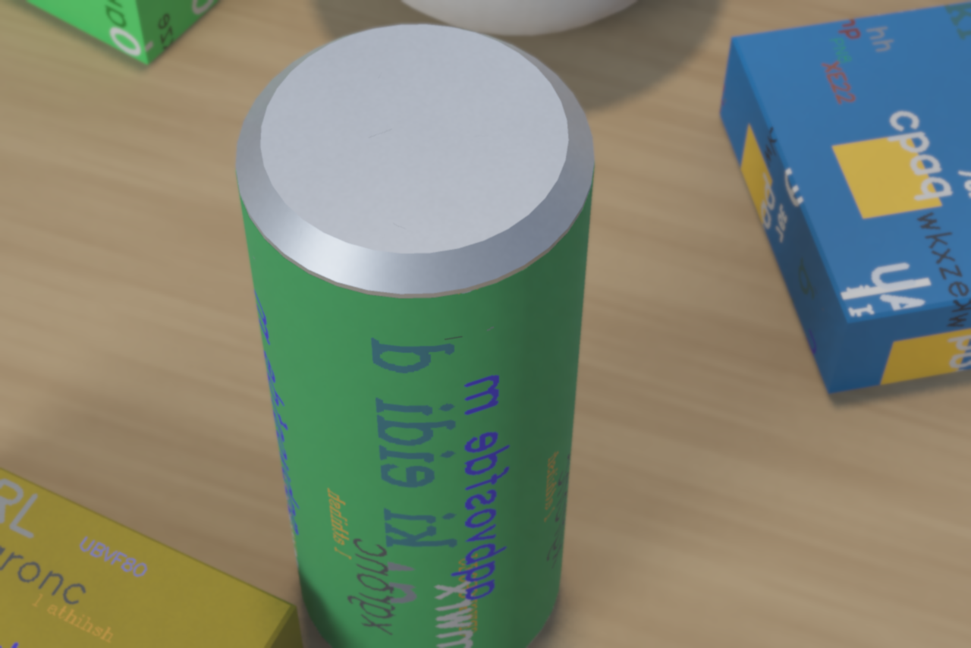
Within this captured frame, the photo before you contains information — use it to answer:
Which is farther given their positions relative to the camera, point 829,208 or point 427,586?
point 829,208

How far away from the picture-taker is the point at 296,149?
0.267 meters

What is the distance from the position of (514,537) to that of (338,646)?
0.183 ft

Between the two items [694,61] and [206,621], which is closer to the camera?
[206,621]

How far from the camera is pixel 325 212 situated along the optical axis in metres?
0.260

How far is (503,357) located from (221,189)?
0.590 ft

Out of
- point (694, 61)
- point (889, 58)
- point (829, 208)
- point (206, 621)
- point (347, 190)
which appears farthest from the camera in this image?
point (694, 61)

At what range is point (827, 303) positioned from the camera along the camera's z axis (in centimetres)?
39.4

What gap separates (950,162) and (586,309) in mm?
87

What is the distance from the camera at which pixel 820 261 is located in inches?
15.50

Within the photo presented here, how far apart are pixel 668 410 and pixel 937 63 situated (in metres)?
0.105

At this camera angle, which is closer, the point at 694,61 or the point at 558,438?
the point at 558,438

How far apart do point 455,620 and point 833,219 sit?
0.127m

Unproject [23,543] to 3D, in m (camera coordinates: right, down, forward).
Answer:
(-0.088, 0.042, 0.349)

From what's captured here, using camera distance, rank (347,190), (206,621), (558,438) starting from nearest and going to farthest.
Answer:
(347,190)
(558,438)
(206,621)

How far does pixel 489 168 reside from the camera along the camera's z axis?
26.5 centimetres

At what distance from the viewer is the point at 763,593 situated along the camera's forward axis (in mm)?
375

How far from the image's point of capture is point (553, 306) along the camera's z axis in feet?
0.904

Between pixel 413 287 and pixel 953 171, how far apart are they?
19.0 centimetres

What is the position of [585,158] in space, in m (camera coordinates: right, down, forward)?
(0.015, -0.024, 0.270)

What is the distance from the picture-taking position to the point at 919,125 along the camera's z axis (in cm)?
41.4

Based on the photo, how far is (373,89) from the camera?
274mm

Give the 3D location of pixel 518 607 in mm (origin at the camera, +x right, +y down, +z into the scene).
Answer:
(6, 53, 345)
